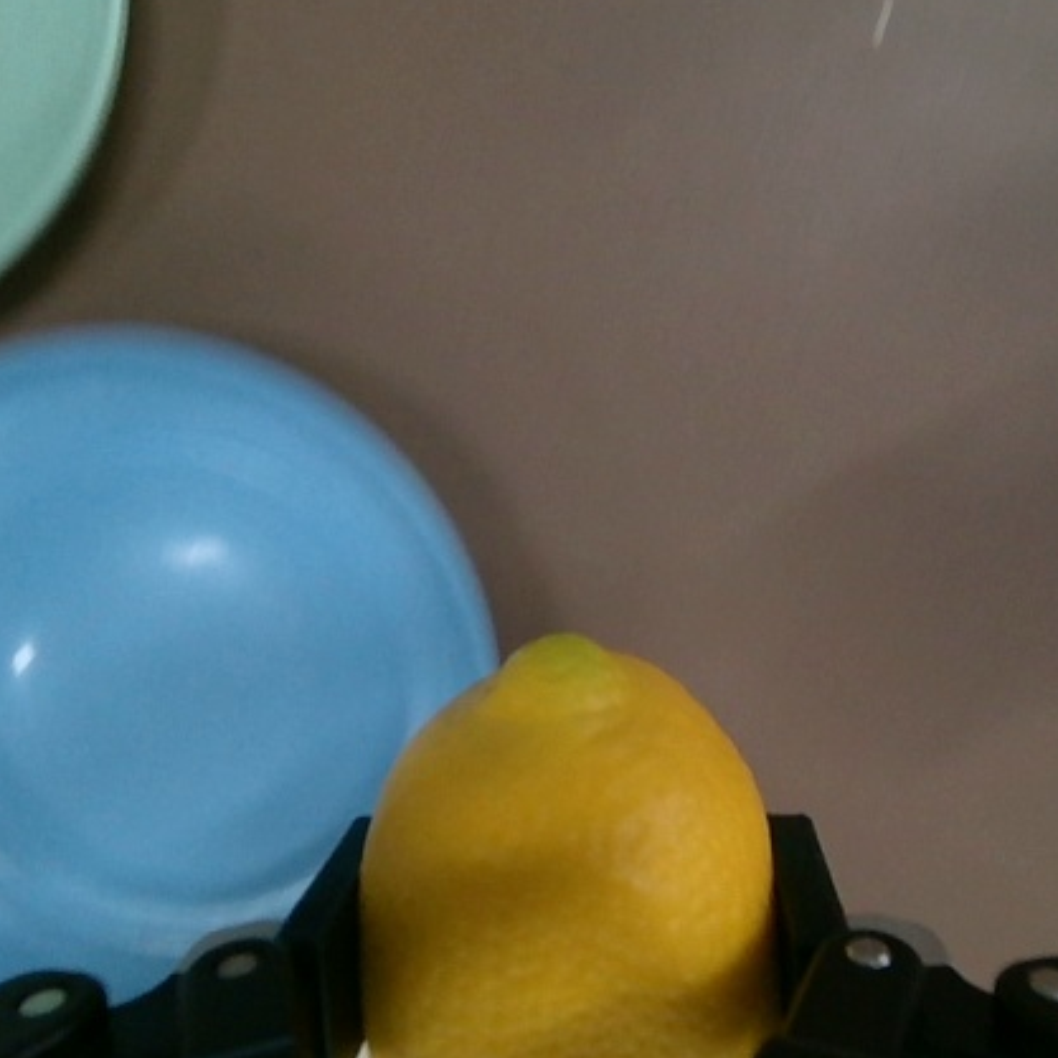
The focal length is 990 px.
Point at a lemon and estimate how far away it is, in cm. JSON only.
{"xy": [569, 894], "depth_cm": 11.4}
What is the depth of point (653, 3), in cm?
26.2
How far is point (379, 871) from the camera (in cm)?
12.7
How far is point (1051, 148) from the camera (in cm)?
26.6
